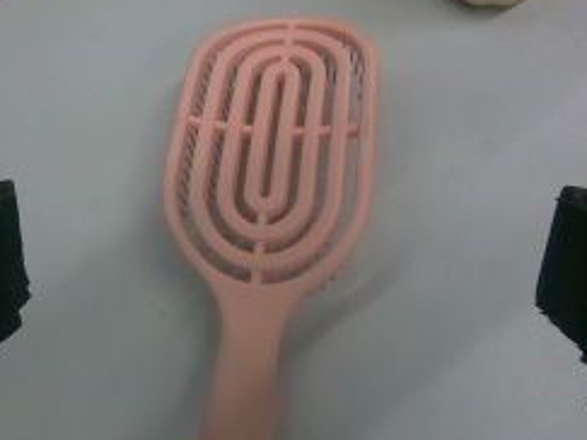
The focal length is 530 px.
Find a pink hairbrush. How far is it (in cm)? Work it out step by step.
Location: (269, 170)
Endpoints: (176, 242), (352, 251)
Apparent size = sqrt((352 - 176)**2 + (251 - 242)**2) = 176 px
Real size ~ 5.9 cm
Depth = focal length * real size / apparent size = 530 * 5.9 / 176 = 17.8 cm
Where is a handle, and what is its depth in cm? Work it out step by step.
Location: (237, 431)
Endpoints: (211, 388), (276, 394)
Apparent size = sqrt((276 - 211)**2 + (394 - 388)**2) = 65 px
Real size ~ 2.0 cm
Depth = focal length * real size / apparent size = 530 * 2.0 / 65 = 16.3 cm
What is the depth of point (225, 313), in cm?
17.3
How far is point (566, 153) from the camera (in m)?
0.200
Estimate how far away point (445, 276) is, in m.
0.190
